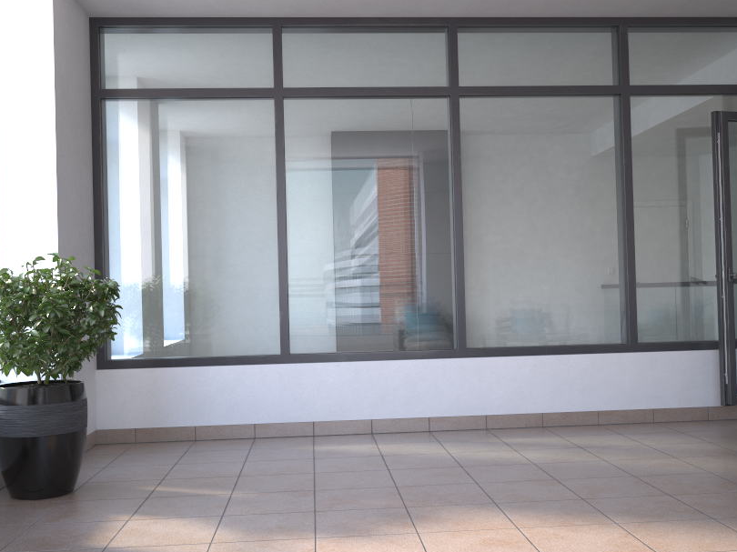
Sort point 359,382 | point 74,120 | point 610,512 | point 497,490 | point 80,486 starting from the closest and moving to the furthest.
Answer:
point 610,512 → point 497,490 → point 80,486 → point 74,120 → point 359,382

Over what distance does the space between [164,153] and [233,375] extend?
1.60 m

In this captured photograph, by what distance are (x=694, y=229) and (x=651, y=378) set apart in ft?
3.69

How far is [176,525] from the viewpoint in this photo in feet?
11.0

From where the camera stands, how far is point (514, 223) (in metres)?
5.72

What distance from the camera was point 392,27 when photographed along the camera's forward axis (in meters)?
5.71

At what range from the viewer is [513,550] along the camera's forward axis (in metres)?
2.89

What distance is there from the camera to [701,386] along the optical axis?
5716 mm

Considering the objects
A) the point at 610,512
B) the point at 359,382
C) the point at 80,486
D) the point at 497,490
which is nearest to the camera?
the point at 610,512

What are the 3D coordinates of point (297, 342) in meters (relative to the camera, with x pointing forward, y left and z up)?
(5.58, 0.49, -0.46)

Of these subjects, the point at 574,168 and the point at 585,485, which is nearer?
the point at 585,485

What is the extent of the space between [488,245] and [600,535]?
291 centimetres

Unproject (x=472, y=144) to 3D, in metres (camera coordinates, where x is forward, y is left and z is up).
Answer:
(5.72, -0.74, 0.93)

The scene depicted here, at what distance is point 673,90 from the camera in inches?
229

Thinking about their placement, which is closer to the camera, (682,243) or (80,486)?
(80,486)

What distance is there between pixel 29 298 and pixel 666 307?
13.9 ft

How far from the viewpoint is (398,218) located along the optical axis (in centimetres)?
567

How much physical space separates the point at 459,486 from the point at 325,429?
5.82 feet

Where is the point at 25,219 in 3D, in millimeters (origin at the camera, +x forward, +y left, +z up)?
(4690, 1991, 326)

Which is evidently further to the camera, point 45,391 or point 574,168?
point 574,168

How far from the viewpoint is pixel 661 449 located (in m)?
4.70

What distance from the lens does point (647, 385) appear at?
5688 mm

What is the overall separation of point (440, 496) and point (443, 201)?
2.50 meters
